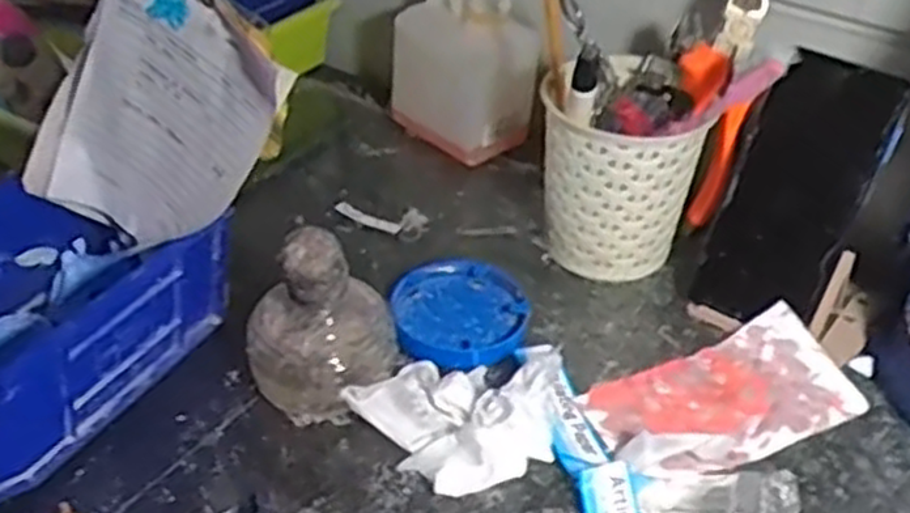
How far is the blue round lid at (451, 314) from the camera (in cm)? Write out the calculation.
Opposite edges: (390, 309), (530, 309)
True size ≈ 8.2 cm
Size in the image = 530 - 390 = 140 px
Focal length ≈ 920 px
Distance from the camera = focal length × true size / size in the image = 920 × 8.2 / 140 = 53.9 cm
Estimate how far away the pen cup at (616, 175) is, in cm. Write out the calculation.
Opposite edges: (550, 77), (550, 257)
True size ≈ 11.2 cm
Size in the image = 257 - 77 = 180 px
Distance from the camera = focal length × true size / size in the image = 920 × 11.2 / 180 = 57.2 cm
